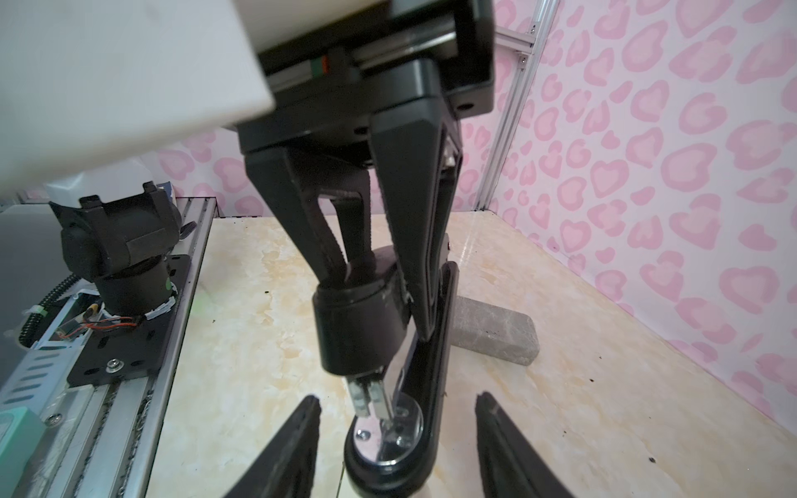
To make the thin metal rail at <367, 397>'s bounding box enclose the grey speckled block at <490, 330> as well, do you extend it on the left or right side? right
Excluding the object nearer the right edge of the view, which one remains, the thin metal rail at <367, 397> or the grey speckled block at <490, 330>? the thin metal rail
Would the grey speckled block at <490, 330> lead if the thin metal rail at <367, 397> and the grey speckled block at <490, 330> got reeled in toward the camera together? no
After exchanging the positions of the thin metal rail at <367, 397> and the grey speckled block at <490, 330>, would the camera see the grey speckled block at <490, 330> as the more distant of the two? no
